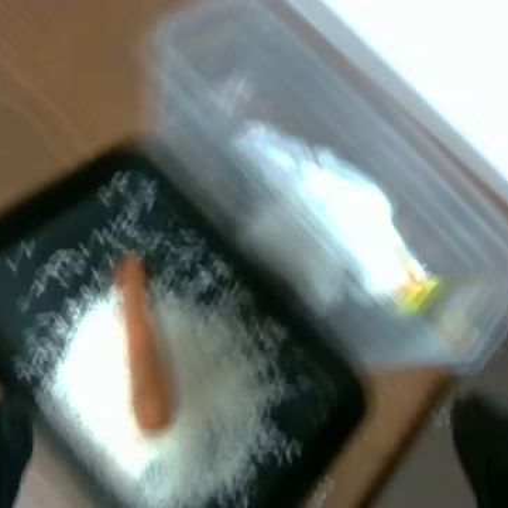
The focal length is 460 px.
lateral offset of the black tray at x=55, y=219 from the gripper fingers (cm)?
13.6 centimeters to the left to line up with the black tray at x=55, y=219.
How far must the end effector move forward until its tips are level with the black tray at x=55, y=219 (cm)?
Estimated 24.4 centimeters.
